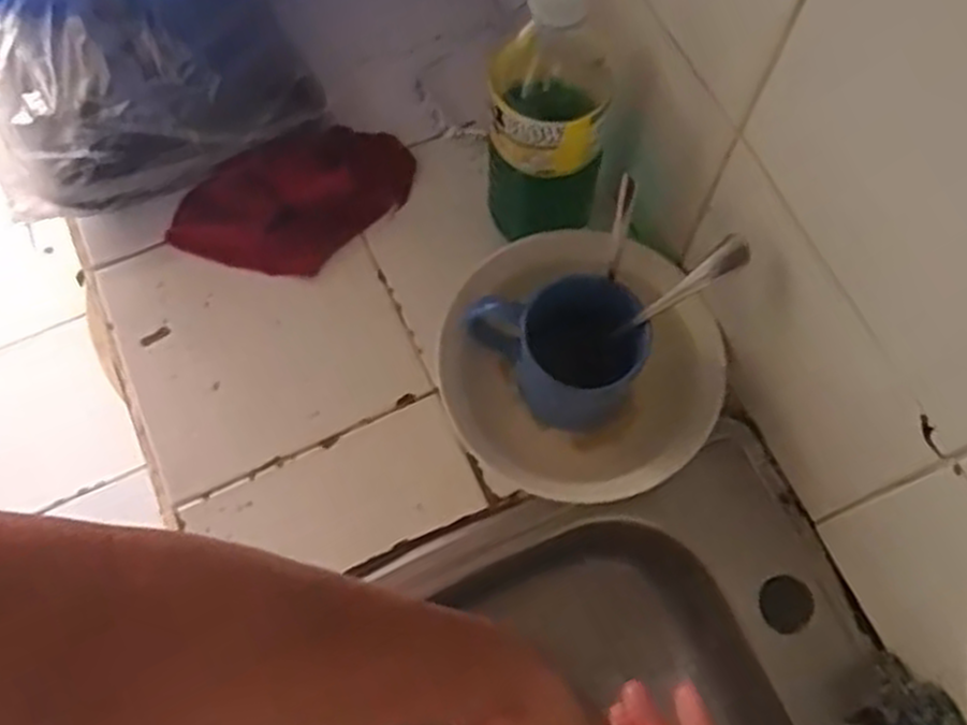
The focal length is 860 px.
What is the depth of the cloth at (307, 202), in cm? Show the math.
Edges: (167, 241), (415, 159)
Actual size ≈ 20.0 cm
Size in the image = √((415 - 167)² + (241 - 159)²) = 261 px
Distance = focal length · actual size / size in the image = 860 · 20.0 / 261 = 65.9 cm
